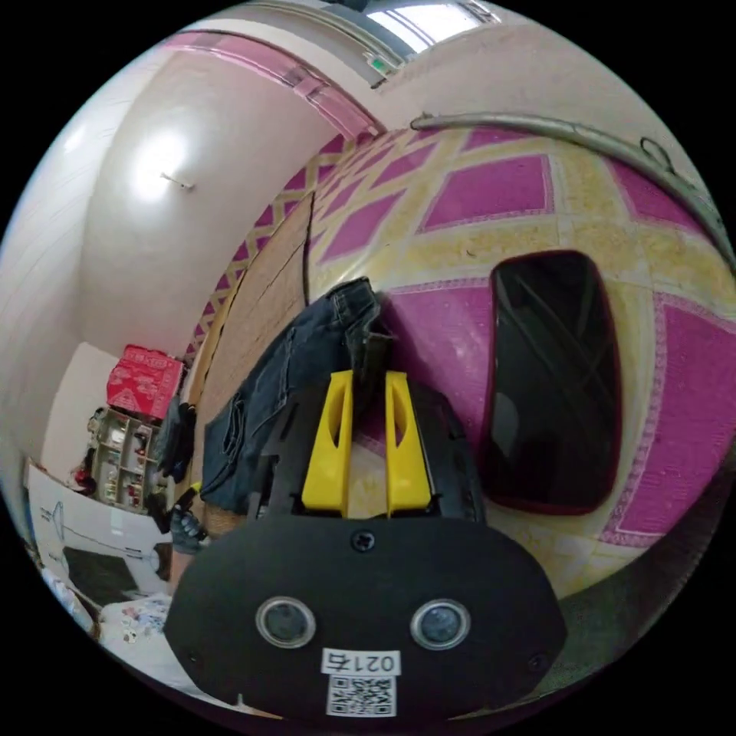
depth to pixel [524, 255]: 6.4in
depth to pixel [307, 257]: 23.4in
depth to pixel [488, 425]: 5.8in
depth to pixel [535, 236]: 6.3in
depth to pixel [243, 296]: 47.2in
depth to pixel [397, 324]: 10.0in
